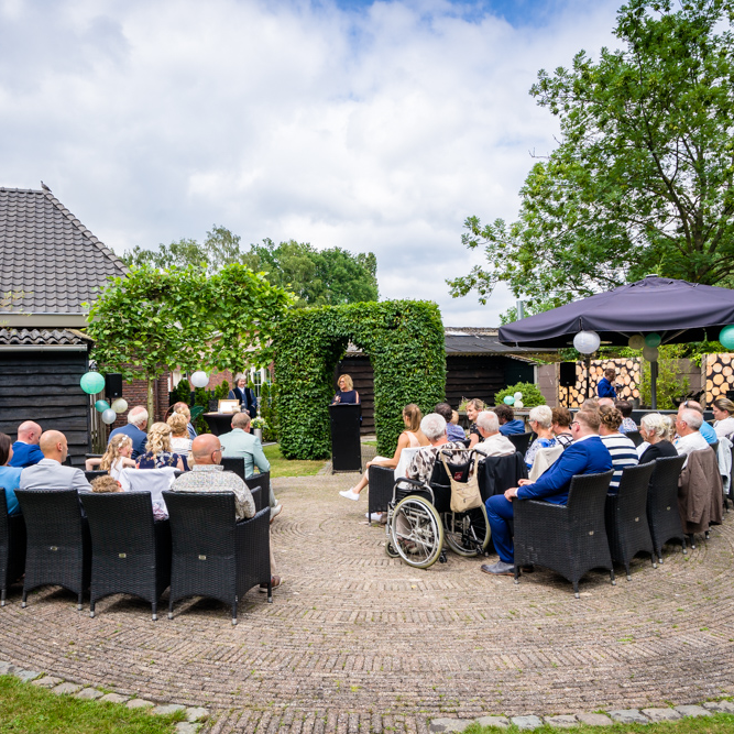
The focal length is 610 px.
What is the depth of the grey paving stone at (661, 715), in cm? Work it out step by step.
Edge pixels: (644, 714), (680, 714)
Physical span ~ 16.6 cm
Span in pixels = 680 - 644 = 36 px
Distance from the camera = focal length * physical span / span in pixels = 610 * 16.6 / 36 = 281.3 cm
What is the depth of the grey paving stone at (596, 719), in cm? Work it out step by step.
Edge pixels: (576, 718), (612, 721)
Physical span ~ 16.7 cm
Span in pixels = sqrt((612 - 576)**2 + (721 - 718)**2) = 36 px
Distance from the camera = focal length * physical span / span in pixels = 610 * 16.7 / 36 = 283.0 cm
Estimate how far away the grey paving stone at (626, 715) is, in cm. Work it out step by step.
Edge pixels: (609, 715), (646, 716)
Physical span ~ 17.1 cm
Span in pixels = sqrt((646 - 609)**2 + (716 - 715)**2) = 37 px
Distance from the camera = focal length * physical span / span in pixels = 610 * 17.1 / 37 = 281.9 cm
